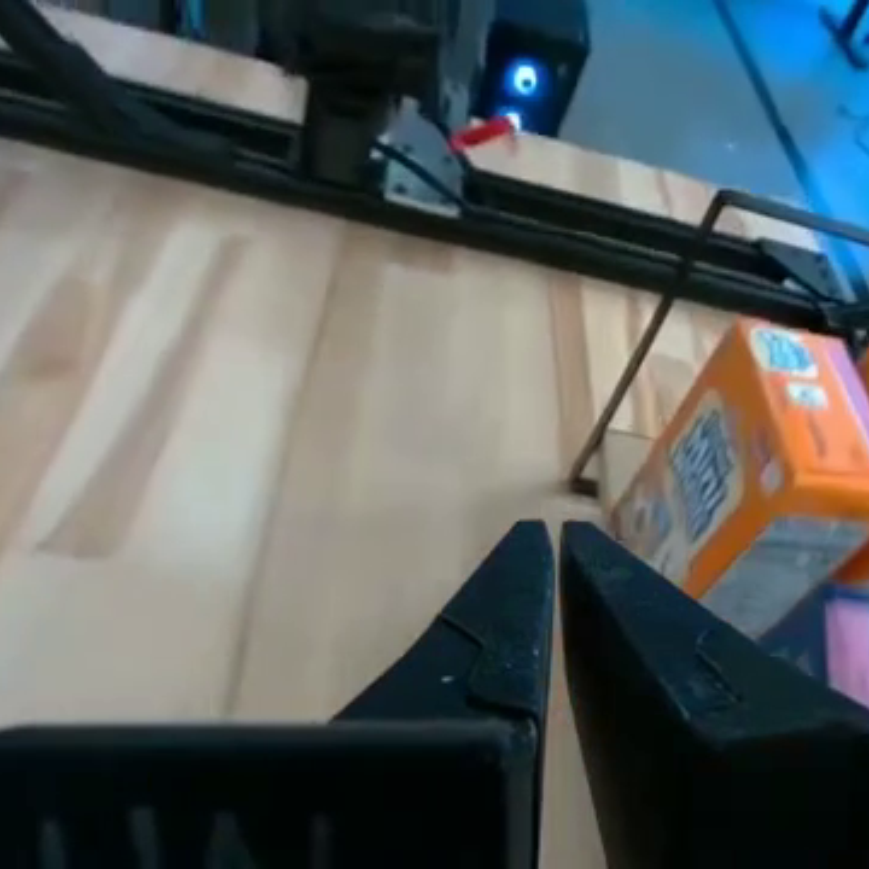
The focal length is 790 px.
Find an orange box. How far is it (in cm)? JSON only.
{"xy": [771, 483], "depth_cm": 23.1}
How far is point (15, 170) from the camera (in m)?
0.472
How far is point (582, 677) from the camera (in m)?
0.089
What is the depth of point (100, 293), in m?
0.423
